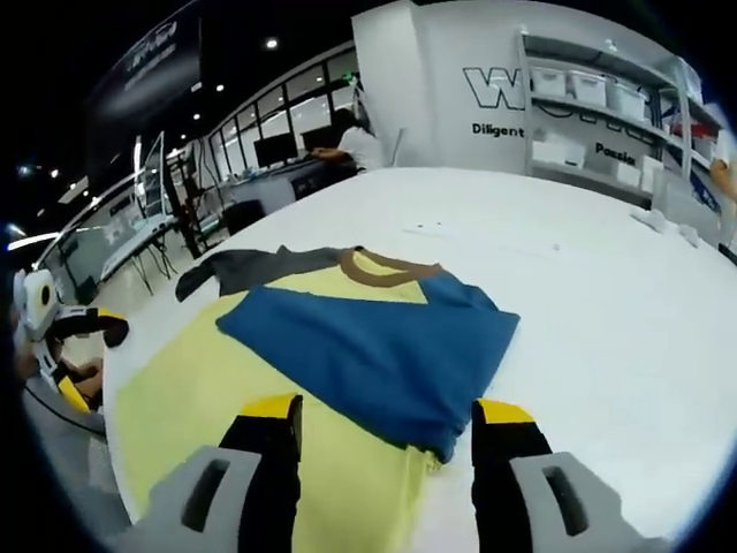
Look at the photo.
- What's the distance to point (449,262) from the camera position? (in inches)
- 11.8 in
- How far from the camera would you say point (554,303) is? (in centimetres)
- 21.1 cm
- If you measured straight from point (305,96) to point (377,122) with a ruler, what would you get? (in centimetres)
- 204.7 cm
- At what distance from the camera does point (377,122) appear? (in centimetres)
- 202.4 cm
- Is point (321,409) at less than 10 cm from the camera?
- no
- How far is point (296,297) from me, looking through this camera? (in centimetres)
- 27.1 cm
